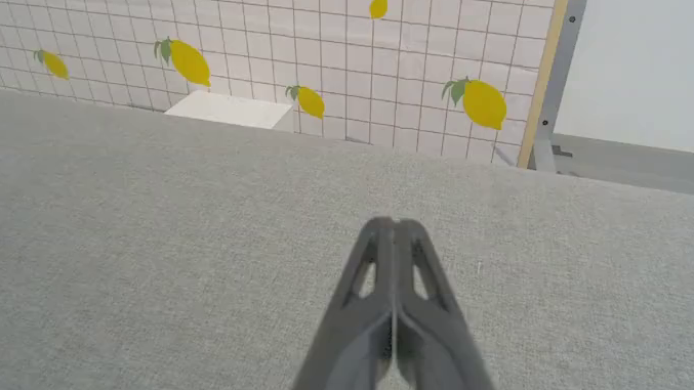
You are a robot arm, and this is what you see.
From where the picture was taken, the spot at pixel column 270, row 205 is about 37.0 cm away.
The spot at pixel column 270, row 205 lies at a distance from the spot at pixel column 118, row 33 of about 85.4 cm.
The nearer to the camera, of the spot at pixel column 154, row 219 and the spot at pixel column 335, row 51, is the spot at pixel column 154, row 219.
The spot at pixel column 609, row 167 lies at roughly 106.5 cm from the camera.
As the crow flies, the spot at pixel column 487, row 5 to the spot at pixel column 609, row 167 is 49.8 cm.
The distance between the lens and the spot at pixel column 118, row 33 is 104.2 cm.
The distance between the lens and the spot at pixel column 487, row 5 is 80.1 cm.
